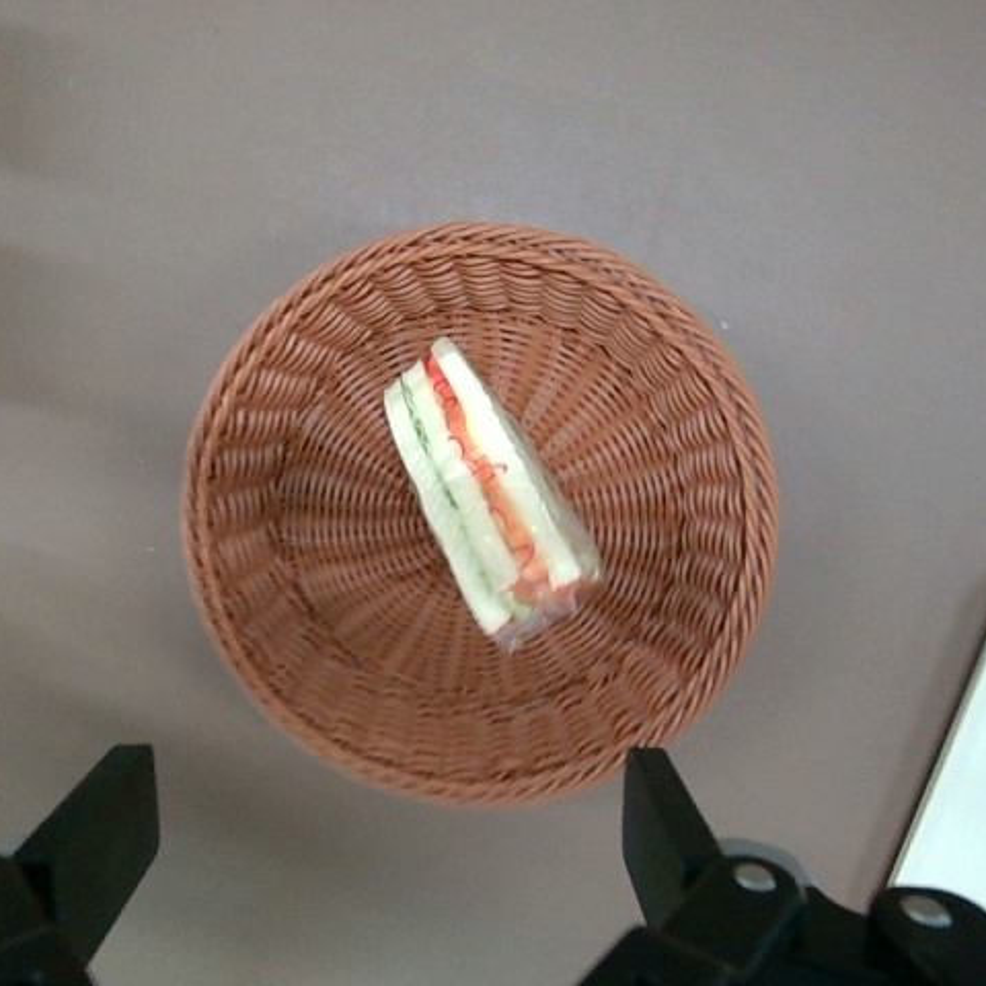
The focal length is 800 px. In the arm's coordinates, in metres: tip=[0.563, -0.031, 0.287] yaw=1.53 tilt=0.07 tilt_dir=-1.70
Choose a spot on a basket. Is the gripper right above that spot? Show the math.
Basket: pixel (333, 607)
Going straight down, the gripper lands at: (454, 563)
Error right in the image ~ -0.077 m
Error up in the image ~ -0.051 m
Image right, in the arm's axes = (cos(yaw), sin(yaw)) = (cos(1.53), sin(1.53)) = (0.041, 0.999)
Image up, in the arm's axes = (-sin(yaw), cos(yaw)) = (-0.999, 0.041)
Move = error right * image right + error up * image up = -0.077 * (0.041, 0.999) + (-0.051) * (-0.999, 0.041) = (0.048, -0.079) m
Goal = tip + move = (0.563, -0.031) + (0.048, -0.079) = (0.611, -0.110) m
Length of the move = sqrt(0.048**2 + (-0.079)**2) = 0.092 m
Lined up (within 0.02 m)? 0.092 >= 0.02, so no
